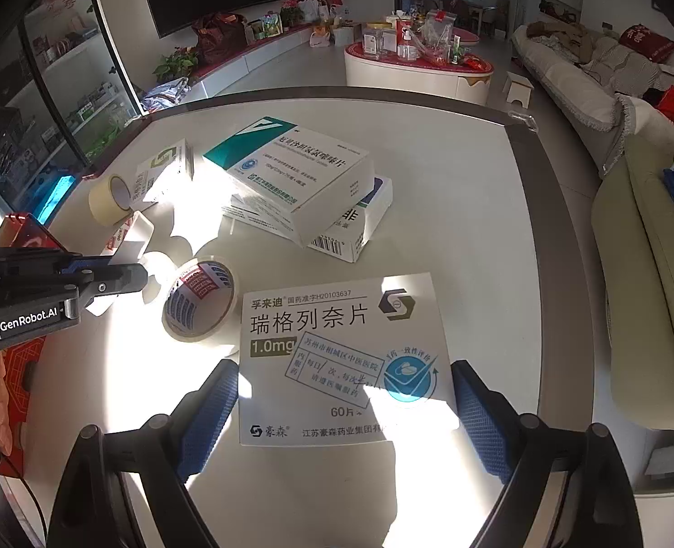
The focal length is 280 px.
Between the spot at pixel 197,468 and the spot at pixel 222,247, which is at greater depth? the spot at pixel 222,247
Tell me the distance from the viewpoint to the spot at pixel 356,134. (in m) ~0.248 m
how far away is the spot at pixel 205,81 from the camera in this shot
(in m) ~1.482 m
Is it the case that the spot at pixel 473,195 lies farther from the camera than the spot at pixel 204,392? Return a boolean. true
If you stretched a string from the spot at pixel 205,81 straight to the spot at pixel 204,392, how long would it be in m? ~2.186 m
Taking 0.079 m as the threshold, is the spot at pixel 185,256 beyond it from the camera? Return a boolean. true
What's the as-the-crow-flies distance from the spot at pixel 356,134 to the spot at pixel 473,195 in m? ~0.126 m
